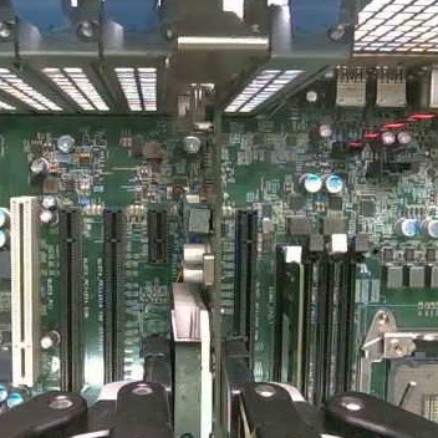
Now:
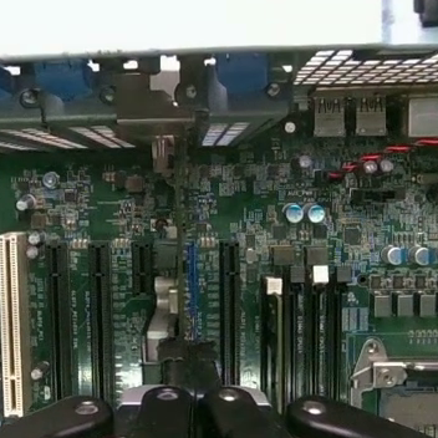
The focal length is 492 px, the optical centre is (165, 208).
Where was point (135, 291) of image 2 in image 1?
[150, 259]
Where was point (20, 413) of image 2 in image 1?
[27, 384]
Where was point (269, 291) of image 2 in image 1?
[288, 260]
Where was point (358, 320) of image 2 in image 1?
[370, 291]
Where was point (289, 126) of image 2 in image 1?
[311, 95]
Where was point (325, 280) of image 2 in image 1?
[343, 249]
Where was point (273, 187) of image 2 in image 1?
[290, 157]
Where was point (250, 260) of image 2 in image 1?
[266, 230]
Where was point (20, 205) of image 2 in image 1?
[34, 168]
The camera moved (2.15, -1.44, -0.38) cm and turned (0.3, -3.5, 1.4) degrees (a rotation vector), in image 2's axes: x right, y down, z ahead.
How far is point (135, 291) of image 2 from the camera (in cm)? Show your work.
Match in image 1: (150, 259)
Lens distortion: small
With the camera's turn undone = (150, 259) rotated by (-0.3, 3.5, -1.4) degrees = (181, 262)
Shift in x = 181 - 135 = 46 px
Pixels from centre = 181 - 165 = 16 px
Depth = (focal length * move right - pixels from centre * move ahead) / shift = (492 * 2.15 - 16 * (-0.38)) / 46 = (1057.8 - (-6.08)) / 46 = 1063.88 / 46 = 23.1 cm
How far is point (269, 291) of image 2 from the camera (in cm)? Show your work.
Match in image 1: (288, 260)
Lens distortion: small
With the camera's turn undone = (288, 260) rotated by (-0.3, 3.5, -1.4) degrees = (322, 260)
Shift in x = 322 - 269 = 53 px
Pixels from centre = 322 - 165 = 157 px
Depth = (focal length * move right - pixels from centre * move ahead) / shift = (492 * 2.15 - 157 * (-0.38)) / 53 = (1057.8 - (-59.66)) / 53 = 1117.46 / 53 = 21.1 cm
